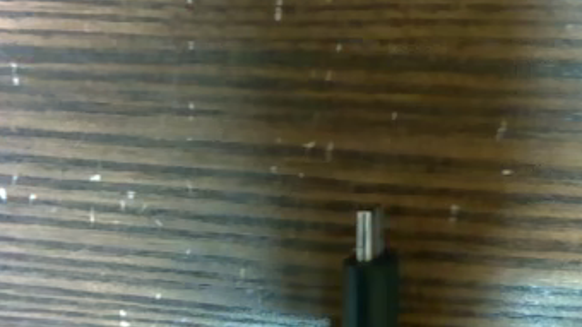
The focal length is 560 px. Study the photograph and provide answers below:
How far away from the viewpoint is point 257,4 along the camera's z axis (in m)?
0.082

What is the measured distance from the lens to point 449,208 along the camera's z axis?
0.084 metres

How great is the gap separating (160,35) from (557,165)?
62 millimetres

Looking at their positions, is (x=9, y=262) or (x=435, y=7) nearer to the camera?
(x=435, y=7)

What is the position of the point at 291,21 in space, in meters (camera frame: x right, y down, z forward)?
(0.001, -0.020, 0.081)

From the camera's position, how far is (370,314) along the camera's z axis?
0.082 m

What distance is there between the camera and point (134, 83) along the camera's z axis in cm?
9.0

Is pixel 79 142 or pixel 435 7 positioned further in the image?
pixel 79 142

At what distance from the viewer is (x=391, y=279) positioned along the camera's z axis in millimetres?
84

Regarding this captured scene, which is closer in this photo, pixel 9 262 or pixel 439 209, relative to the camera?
pixel 439 209

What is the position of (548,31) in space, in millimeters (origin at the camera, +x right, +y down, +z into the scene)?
(36, -18, 73)

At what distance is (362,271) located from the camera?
8.3 centimetres

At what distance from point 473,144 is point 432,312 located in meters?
0.030

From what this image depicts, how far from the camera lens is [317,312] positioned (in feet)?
0.313

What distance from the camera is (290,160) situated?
88 mm

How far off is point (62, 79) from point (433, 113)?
0.057 metres

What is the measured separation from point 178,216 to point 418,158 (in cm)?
4.1

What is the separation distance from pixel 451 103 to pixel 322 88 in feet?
0.062

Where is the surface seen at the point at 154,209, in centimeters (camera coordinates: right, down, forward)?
(-2.2, 0.8, 9.6)

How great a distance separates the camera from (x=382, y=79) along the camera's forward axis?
0.080m

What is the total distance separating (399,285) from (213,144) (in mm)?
38
